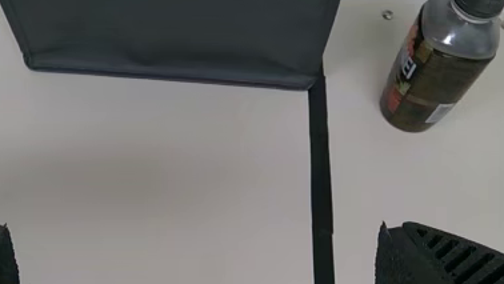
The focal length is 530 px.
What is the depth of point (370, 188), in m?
0.497
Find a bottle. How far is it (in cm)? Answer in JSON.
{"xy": [454, 36], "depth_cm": 42.3}
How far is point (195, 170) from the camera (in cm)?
49.3
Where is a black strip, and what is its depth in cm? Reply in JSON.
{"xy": [318, 103], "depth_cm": 53.7}
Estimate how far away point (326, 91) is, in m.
0.544
